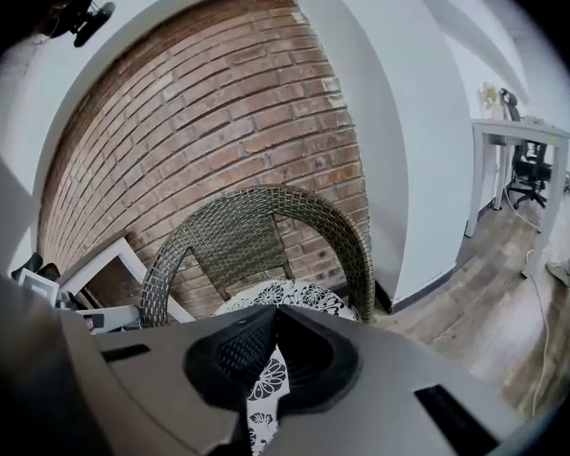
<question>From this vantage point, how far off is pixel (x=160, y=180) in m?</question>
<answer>0.404</answer>
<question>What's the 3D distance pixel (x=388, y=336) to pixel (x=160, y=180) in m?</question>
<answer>0.640</answer>
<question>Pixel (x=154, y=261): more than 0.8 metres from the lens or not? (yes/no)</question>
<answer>no</answer>
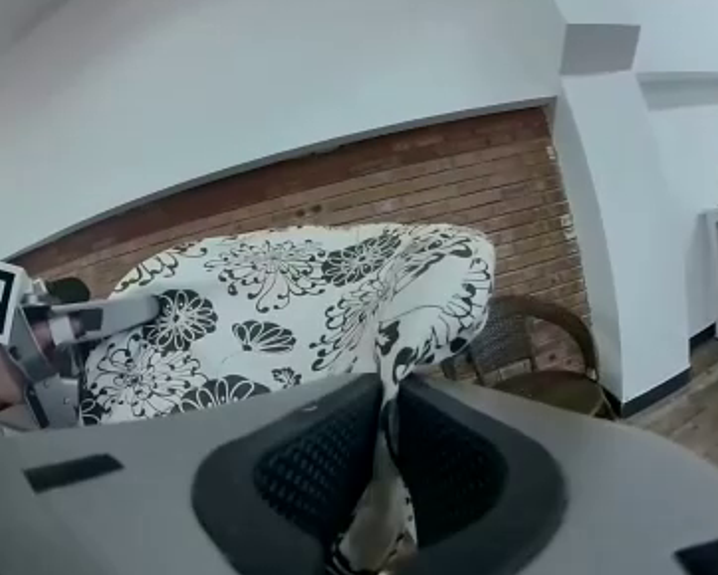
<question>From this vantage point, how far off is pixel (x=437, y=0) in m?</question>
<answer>0.374</answer>
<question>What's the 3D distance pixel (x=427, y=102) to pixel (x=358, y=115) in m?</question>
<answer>0.121</answer>
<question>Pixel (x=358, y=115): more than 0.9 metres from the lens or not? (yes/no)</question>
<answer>no</answer>
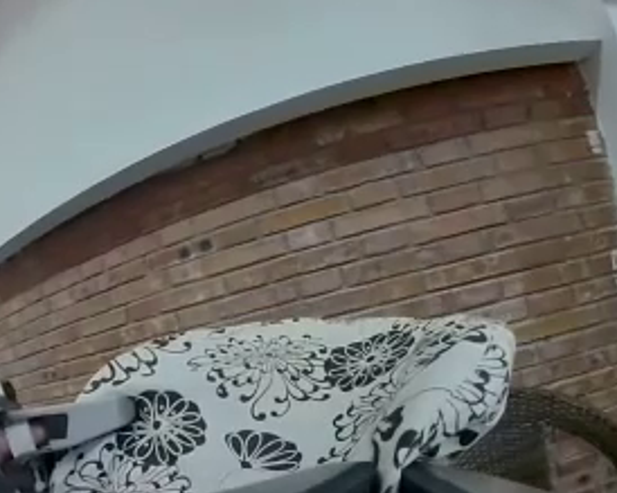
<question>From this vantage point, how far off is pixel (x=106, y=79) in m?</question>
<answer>0.642</answer>
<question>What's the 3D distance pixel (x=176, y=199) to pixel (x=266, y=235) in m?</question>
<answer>0.190</answer>
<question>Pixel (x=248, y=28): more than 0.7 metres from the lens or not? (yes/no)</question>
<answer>no</answer>
